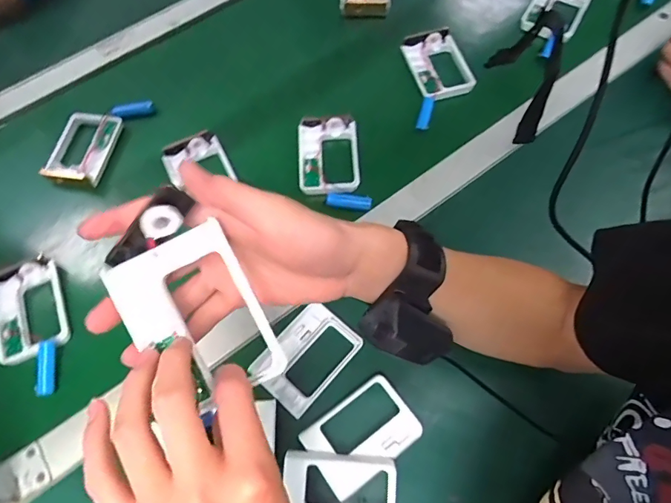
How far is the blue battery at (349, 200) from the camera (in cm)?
50.8
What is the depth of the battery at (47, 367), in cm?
43.8
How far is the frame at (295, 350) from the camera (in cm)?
43.5
